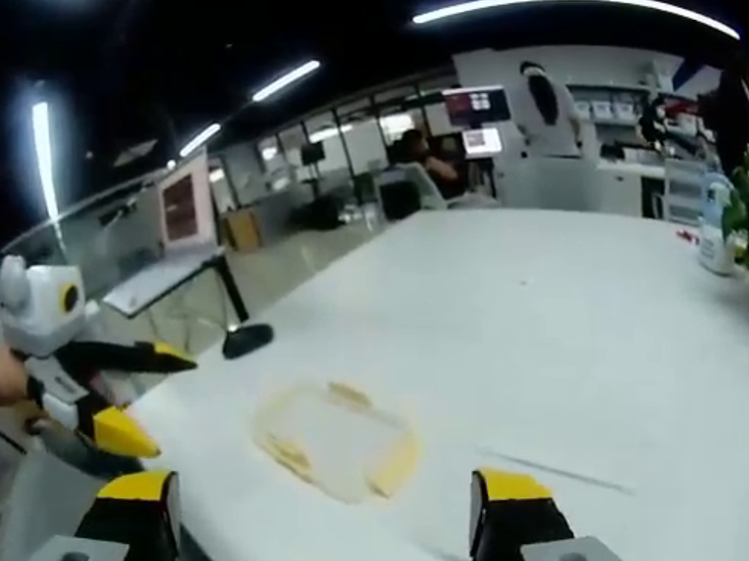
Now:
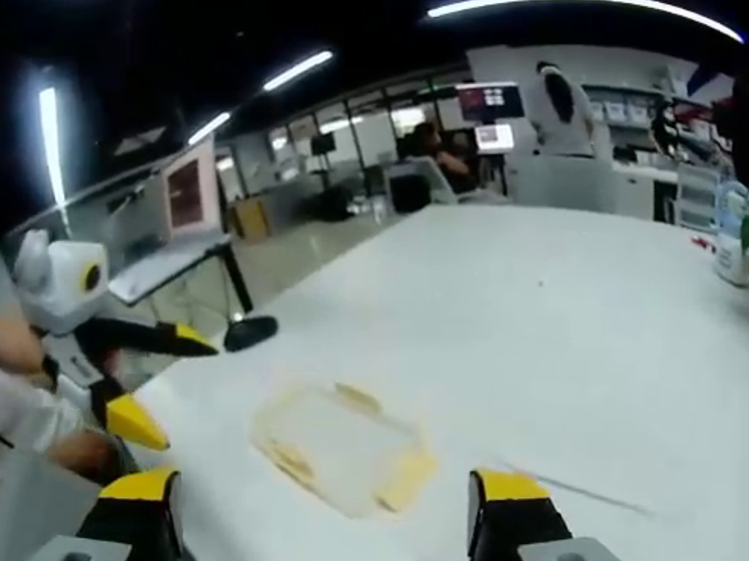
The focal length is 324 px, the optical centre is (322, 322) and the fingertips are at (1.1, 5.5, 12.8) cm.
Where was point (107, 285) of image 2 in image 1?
[93, 303]
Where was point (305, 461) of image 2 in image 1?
[303, 453]
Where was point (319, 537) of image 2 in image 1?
[317, 523]
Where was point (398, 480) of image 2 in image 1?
[390, 469]
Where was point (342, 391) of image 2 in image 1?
[335, 389]
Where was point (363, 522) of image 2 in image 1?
[358, 507]
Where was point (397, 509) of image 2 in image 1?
[389, 495]
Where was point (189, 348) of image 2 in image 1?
[171, 364]
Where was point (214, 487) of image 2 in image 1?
[214, 483]
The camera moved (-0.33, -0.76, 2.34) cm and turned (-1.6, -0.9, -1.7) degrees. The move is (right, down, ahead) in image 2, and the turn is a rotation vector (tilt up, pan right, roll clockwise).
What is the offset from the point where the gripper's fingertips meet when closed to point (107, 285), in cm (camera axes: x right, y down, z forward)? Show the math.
Match in image 1: (93, 303)
Lens distortion: too large to triangulate
Depth by eye ≈ 24.4 cm
Right of the camera ≈ -19.4 cm
Down from the camera ≈ -3.3 cm
Offset = (right, down, depth) − fingertips = (-19.4, -3.3, 24.4) − (1.1, 5.5, 12.8) = (-20.5, -8.8, 11.6) cm
Is that point where the fingertips would close? no
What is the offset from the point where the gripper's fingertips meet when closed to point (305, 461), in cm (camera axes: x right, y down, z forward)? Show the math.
Match in image 1: (303, 453)
Lens distortion: small
With the camera's turn undone = (303, 453) rotated by (1.6, 0.9, 1.7) degrees = (305, 442)
Parallax in y = 442 − 461 = -19 px
Pixels from centre = 442 − 322 = 120 px
Depth = (focal length × move down − pixels from centre × move ahead) ÷ parallax = (324 × (-0.76) − 120 × 2.34) ÷ (-19) = (-246.24 − 280.8) ÷ (-19) = -527.04 ÷ (-19) = 27.7 cm
Right of the camera ≈ -1.6 cm
Down from the camera ≈ 12.7 cm
Offset = (right, down, depth) − fingertips = (-1.6, 12.7, 27.7) − (1.1, 5.5, 12.8) = (-2.7, 7.2, 14.9) cm
Is that point where the fingertips would close? no
